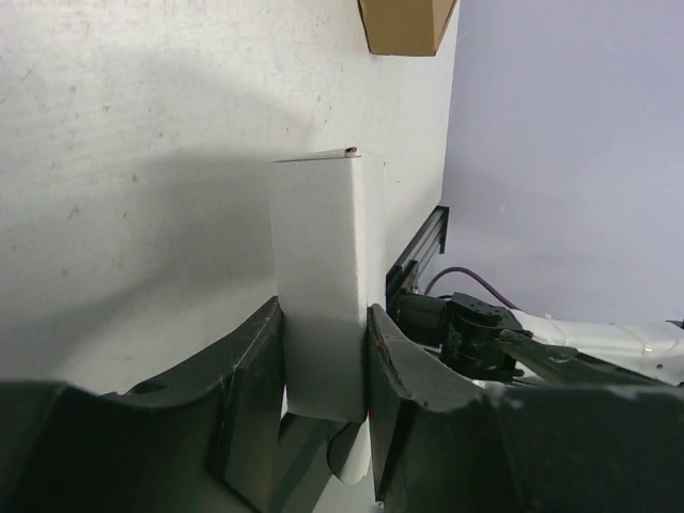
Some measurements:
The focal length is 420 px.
depth from camera for the spot at (378, 403)
10.8 cm.

is the spot at (325, 227) behind the spot at (570, 61) depth-wise
no

am i right that the spot at (154, 353) is further from camera than the spot at (442, 168)
no

